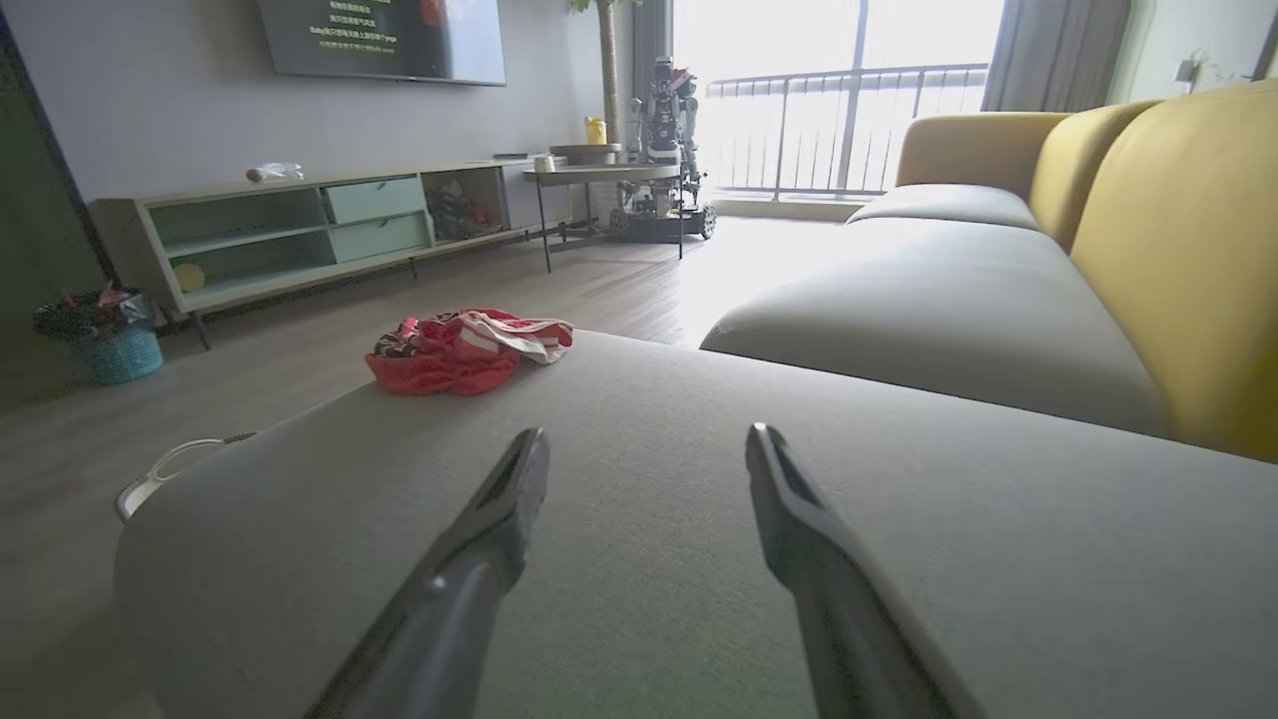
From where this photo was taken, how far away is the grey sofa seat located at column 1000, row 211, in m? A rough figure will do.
It's about 1.44 m away.
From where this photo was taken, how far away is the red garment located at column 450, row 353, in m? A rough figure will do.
It's about 0.46 m away.
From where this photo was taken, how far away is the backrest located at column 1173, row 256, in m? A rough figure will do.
It's about 0.62 m away.
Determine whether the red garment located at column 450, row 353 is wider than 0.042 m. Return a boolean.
True
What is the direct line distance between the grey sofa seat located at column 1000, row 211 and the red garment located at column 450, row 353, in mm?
Approximately 1648 mm.
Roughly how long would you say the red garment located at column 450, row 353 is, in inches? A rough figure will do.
Around 8 in long.
